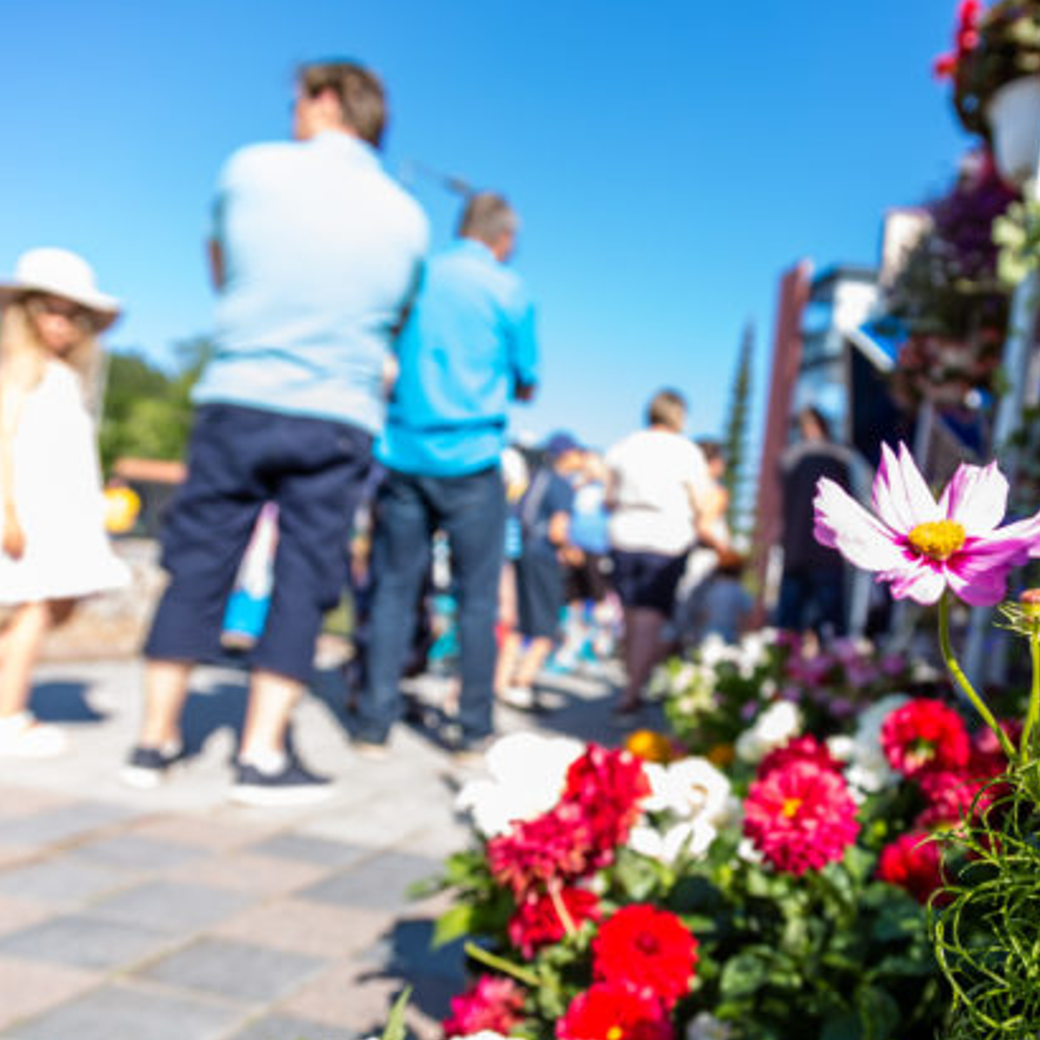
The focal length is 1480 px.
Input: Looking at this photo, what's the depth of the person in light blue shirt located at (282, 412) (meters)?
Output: 3.70 m
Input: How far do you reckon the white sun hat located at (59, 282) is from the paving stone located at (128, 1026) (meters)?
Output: 2.34 m
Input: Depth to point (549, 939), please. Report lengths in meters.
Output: 2.13 m
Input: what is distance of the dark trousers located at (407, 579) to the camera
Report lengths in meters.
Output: 4.41 m
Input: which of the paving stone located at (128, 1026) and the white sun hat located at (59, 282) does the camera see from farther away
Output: The white sun hat
